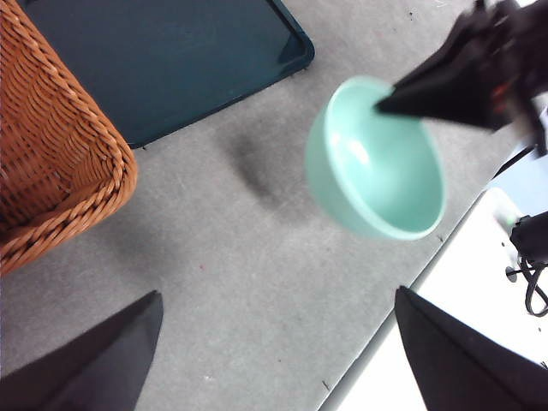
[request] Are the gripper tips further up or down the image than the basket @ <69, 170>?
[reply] down
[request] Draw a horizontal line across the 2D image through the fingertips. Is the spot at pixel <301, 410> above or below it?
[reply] below
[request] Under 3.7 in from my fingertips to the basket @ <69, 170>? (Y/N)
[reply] N
